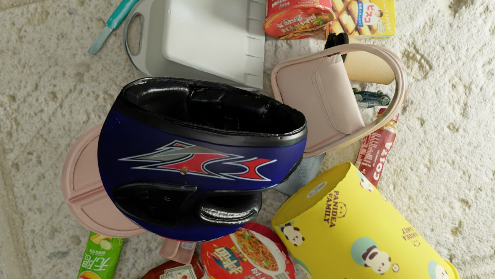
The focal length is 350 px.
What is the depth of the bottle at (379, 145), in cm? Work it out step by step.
Opposite edges: (398, 113), (372, 183)
True span parallel to the image plane ≈ 15.3 cm
Span in pixels = √((398 - 372)² + (183 - 113)²) = 75 px
Depth = focal length · true span / span in pixels = 350 · 15.3 / 75 = 71.4 cm
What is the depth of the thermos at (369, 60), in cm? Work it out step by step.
Opposite edges: (327, 36), (388, 84)
True span parallel to the image plane ≈ 15.6 cm
Span in pixels = √((388 - 327)² + (84 - 36)²) = 78 px
Depth = focal length · true span / span in pixels = 350 · 15.6 / 78 = 70.0 cm
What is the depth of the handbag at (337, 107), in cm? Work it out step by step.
Opposite edges: (274, 98), (398, 57)
True span parallel to the image plane ≈ 23.6 cm
Span in pixels = √((398 - 274)² + (98 - 57)²) = 131 px
Depth = focal length · true span / span in pixels = 350 · 23.6 / 131 = 63.1 cm
